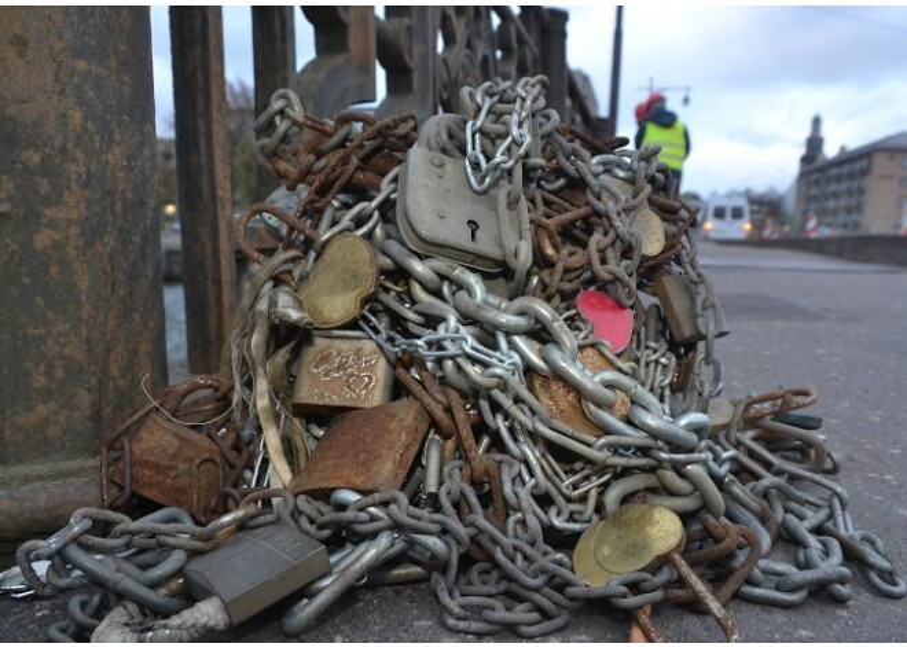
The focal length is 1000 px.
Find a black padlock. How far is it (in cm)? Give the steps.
Location: (256, 569)
Endpoints: (187, 588), (326, 550)
Apparent span = sqrt((326 - 187)^2 + (588 - 550)^2) = 144 px
Real span ≈ 7.7 cm
Distance = focal length * real span / apparent span = 1000 * 7.7 / 144 = 53.5 cm
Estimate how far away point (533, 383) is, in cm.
62.6
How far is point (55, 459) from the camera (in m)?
0.632
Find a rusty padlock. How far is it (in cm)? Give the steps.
Location: (176, 451)
Endpoints: (102, 499), (228, 408)
Apparent span = sqrt((228 - 102)^2 + (499 - 408)^2) = 155 px
Real span ≈ 9.9 cm
Distance = focal length * real span / apparent span = 1000 * 9.9 / 155 = 63.9 cm
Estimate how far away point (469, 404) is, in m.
0.645
